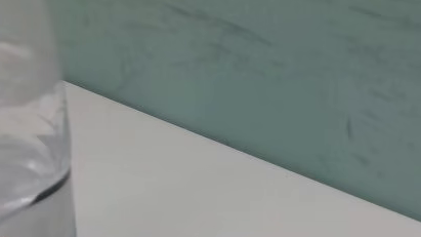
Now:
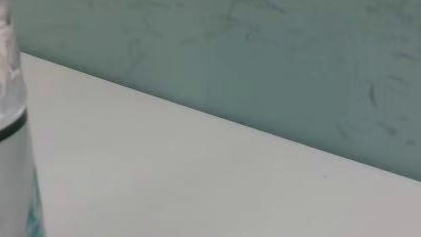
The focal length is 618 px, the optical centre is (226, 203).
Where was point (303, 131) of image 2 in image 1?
[285, 156]
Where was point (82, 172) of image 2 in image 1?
[77, 186]
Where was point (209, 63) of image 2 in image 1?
[199, 86]
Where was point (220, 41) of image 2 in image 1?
[211, 67]
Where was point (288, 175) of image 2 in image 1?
[269, 198]
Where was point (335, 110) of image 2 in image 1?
[315, 139]
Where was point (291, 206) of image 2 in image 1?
[272, 228]
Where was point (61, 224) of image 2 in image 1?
out of view
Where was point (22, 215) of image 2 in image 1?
out of view
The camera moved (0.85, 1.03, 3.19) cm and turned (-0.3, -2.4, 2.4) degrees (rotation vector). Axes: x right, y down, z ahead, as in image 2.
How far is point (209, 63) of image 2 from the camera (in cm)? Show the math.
Match in image 1: (199, 86)
Lens distortion: small
Without the rotation = (199, 86) rotated by (0.3, 2.4, -2.4) degrees = (220, 83)
Shift in y = 83 − 63 = 20 px
Pixels from centre = 83 − 203 = -120 px
Depth = (focal length × move down − pixels from centre × move ahead) / shift = (618 × 1.03 − (-120) × 3.19) / 20 = (636.54 − (-382.8)) / 20 = 1019.34 / 20 = 51.0 cm
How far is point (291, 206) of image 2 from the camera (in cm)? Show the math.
Match in image 1: (272, 228)
Lens distortion: small
Without the rotation = (272, 228) rotated by (0.3, 2.4, -2.4) degrees = (299, 222)
Shift in y = 222 − 206 = 16 px
Pixels from centre = 222 − 203 = 19 px
Depth = (focal length × move down − pixels from centre × move ahead) / shift = (618 × 1.03 − 19 × 3.19) / 16 = (636.54 − 60.61) / 16 = 575.93 / 16 = 36.0 cm
